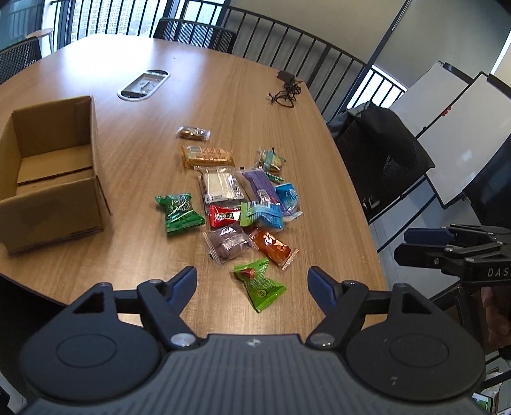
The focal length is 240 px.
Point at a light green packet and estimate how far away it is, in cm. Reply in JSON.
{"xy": [260, 284], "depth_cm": 28.4}
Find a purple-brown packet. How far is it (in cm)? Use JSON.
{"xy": [228, 244], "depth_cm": 30.5}
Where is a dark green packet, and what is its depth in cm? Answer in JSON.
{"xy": [179, 212], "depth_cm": 30.7}
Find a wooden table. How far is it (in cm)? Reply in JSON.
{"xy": [192, 80], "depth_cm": 64.8}
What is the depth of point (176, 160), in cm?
40.3
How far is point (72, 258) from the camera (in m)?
0.23
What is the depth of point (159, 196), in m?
0.32
